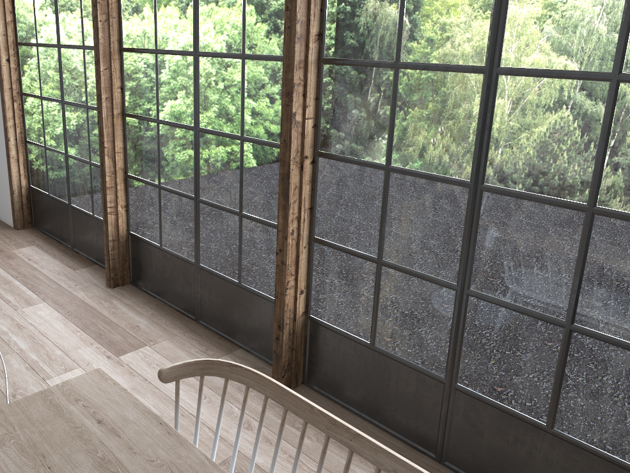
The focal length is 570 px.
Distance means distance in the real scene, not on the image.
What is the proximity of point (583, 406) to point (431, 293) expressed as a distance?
0.68m

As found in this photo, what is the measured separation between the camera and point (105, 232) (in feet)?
13.1

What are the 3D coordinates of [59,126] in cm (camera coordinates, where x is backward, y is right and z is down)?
(-451, -211, -91)

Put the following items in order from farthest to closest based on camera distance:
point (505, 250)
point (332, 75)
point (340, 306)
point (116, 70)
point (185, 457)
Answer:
point (116, 70), point (340, 306), point (332, 75), point (505, 250), point (185, 457)

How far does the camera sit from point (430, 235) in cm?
239

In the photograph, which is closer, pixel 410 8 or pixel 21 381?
pixel 410 8

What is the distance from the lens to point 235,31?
2898 mm

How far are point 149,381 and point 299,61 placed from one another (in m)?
1.85

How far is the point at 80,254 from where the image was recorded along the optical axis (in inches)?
185

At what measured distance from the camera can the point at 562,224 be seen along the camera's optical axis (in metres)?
2.02

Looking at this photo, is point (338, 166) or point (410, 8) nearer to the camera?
point (410, 8)

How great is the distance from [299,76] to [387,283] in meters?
1.02

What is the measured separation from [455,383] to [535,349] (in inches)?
16.0

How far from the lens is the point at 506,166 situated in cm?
211

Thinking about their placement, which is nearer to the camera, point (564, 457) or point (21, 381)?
point (564, 457)

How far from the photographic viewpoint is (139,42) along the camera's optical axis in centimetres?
350

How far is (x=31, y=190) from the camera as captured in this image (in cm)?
517

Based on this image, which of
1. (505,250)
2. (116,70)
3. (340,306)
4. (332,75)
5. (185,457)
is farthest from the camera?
(116,70)

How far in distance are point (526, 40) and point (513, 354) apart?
1.17 metres

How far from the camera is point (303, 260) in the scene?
286 centimetres

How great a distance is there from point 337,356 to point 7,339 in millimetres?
2024

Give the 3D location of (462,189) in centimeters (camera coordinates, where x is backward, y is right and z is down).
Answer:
(-224, 57, -19)

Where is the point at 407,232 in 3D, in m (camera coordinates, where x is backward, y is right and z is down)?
(-2.46, 0.40, -0.02)
